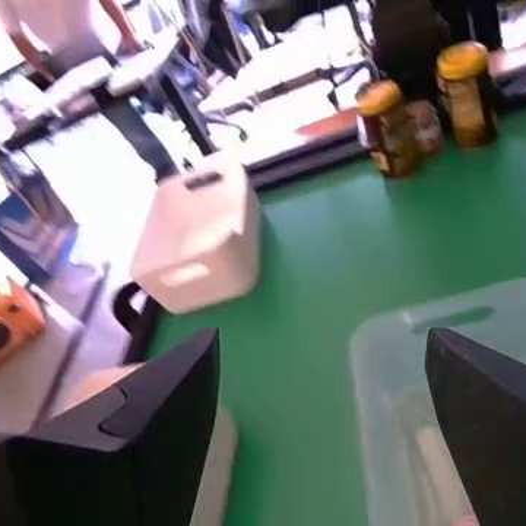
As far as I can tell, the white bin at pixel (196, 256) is 50 centimeters from the camera.
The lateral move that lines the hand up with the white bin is 9 centimeters left.
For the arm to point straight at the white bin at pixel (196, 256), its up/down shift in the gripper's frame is 10 centimeters down.
